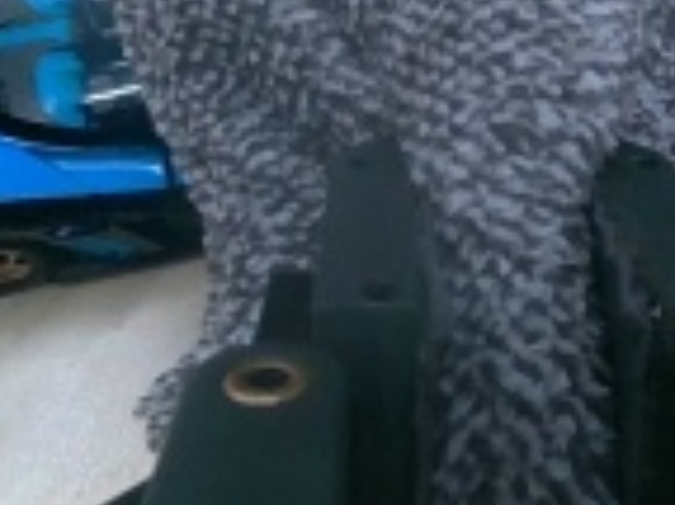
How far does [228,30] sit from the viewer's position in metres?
0.11

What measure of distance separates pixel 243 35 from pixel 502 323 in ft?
0.14

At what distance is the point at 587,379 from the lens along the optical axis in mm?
90

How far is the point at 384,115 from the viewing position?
0.340ft

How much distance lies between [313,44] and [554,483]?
0.05 meters

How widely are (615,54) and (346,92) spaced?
2.8 centimetres

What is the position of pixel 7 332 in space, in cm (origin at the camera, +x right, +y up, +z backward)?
(-5.1, -1.2, -16.4)

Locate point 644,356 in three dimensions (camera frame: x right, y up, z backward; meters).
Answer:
(0.023, -0.008, -0.077)

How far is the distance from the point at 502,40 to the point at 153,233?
0.07m

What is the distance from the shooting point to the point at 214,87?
11.2cm

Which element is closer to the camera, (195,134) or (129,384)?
(195,134)

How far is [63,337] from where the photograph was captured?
0.17 metres

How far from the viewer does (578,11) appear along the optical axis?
0.10m

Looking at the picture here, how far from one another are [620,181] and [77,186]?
85 millimetres

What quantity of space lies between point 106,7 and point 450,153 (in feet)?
0.27

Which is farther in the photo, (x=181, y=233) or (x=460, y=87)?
(x=181, y=233)

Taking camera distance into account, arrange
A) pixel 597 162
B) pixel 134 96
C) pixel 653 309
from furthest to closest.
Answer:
pixel 134 96 > pixel 597 162 > pixel 653 309

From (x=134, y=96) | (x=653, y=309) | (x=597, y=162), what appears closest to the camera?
(x=653, y=309)

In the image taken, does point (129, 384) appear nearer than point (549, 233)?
No

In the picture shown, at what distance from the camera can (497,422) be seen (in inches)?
3.54

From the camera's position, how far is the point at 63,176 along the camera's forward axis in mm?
150

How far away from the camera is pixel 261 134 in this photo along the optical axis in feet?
0.35

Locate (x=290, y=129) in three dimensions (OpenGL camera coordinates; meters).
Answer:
(-0.005, 0.013, -0.107)
